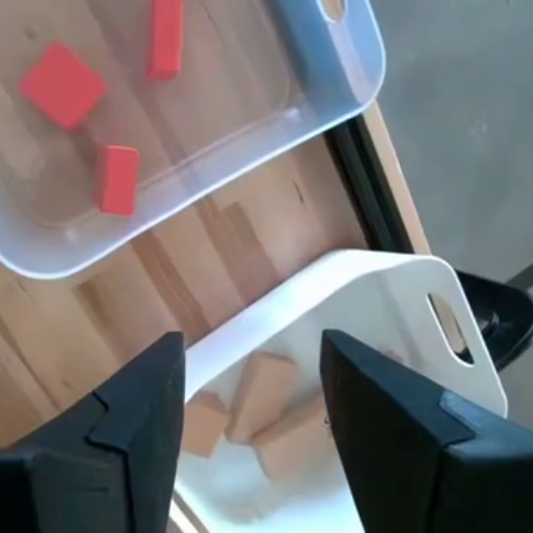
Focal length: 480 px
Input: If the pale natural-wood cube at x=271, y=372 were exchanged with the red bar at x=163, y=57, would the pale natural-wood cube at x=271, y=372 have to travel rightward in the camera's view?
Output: no
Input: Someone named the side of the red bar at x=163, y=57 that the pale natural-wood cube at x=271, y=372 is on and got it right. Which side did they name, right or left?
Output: right
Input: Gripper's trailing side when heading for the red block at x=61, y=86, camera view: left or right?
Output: right
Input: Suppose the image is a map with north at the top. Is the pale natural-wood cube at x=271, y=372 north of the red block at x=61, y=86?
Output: no
